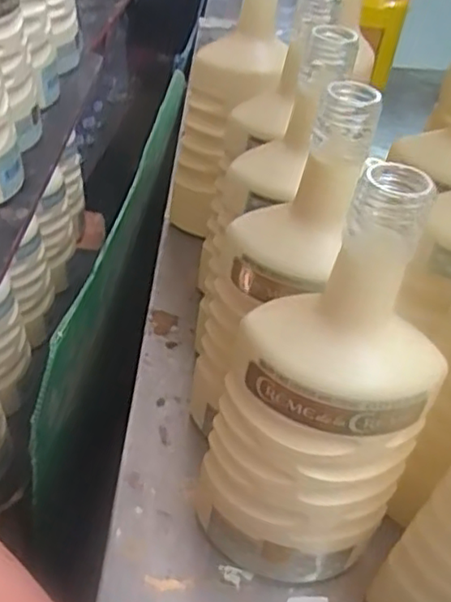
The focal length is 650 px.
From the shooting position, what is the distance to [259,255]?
14.45 inches

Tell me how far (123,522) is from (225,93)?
1.146ft

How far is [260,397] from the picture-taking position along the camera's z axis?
31.8 cm

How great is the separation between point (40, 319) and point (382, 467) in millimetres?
597

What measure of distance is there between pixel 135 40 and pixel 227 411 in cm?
119.8

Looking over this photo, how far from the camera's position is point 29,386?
0.81 m

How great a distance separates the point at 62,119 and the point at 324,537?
1.912ft

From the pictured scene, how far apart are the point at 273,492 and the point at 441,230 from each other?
0.19 m

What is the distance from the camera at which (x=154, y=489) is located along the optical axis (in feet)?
1.42

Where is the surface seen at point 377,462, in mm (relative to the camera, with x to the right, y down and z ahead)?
(76, 81, 327)

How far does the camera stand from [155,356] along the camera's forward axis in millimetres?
530

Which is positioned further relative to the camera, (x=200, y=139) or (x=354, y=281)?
(x=200, y=139)

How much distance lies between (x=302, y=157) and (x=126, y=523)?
257 mm

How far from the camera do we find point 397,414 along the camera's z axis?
1.006 ft

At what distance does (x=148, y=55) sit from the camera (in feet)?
4.51

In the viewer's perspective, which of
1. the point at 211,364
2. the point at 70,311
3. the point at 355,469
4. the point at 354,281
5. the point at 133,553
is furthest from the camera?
the point at 70,311

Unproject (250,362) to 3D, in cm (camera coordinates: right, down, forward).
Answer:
(1.2, 3.0, 31.7)

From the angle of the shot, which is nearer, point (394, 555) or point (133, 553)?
point (394, 555)

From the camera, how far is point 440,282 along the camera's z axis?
413mm

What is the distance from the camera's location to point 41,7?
71.8cm

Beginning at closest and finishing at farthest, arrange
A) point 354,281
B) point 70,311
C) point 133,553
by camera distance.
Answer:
1. point 354,281
2. point 133,553
3. point 70,311

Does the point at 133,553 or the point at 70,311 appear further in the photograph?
the point at 70,311

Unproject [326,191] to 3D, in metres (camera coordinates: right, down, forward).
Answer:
(0.051, -0.056, 0.348)
